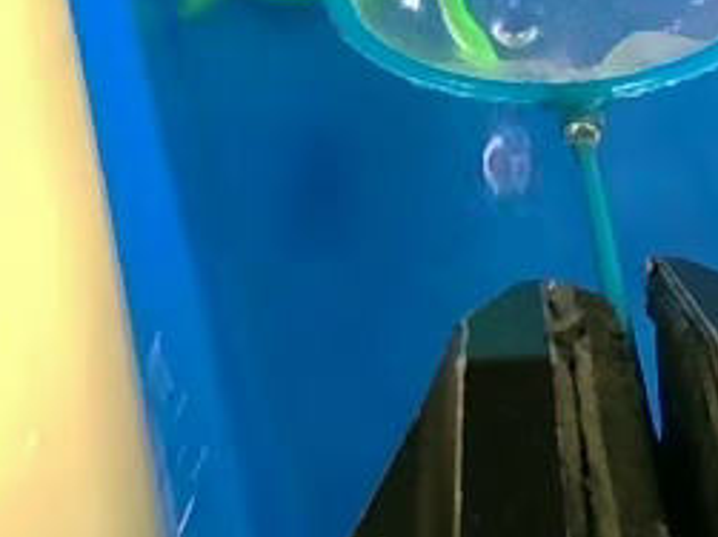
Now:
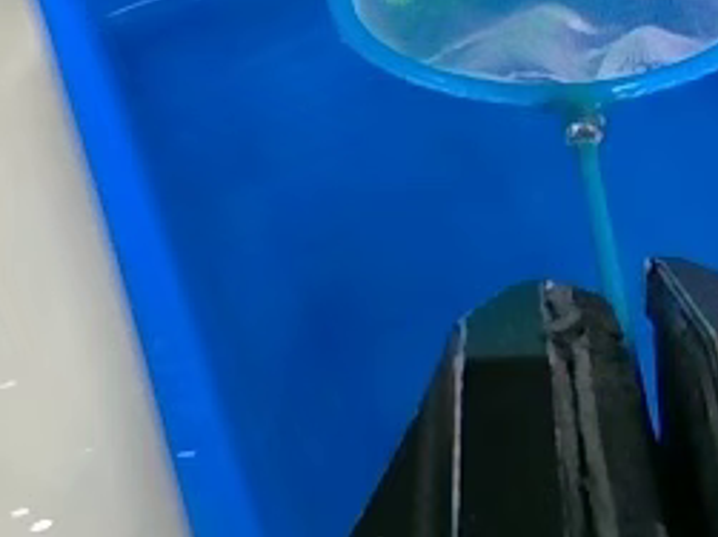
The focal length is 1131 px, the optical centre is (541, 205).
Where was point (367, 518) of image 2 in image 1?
on the gripper
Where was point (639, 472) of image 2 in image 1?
on the gripper
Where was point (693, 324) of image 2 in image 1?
on the gripper
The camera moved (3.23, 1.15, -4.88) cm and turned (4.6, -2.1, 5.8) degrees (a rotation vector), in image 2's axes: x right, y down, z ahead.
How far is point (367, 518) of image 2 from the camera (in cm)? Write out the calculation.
Same point in image 1: it moves with the camera, so can't triangulate
Depth by eye ≈ 6.4 cm
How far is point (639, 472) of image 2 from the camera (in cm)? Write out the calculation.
Same point in image 1: it moves with the camera, so can't triangulate
Depth by eye ≈ 6.6 cm
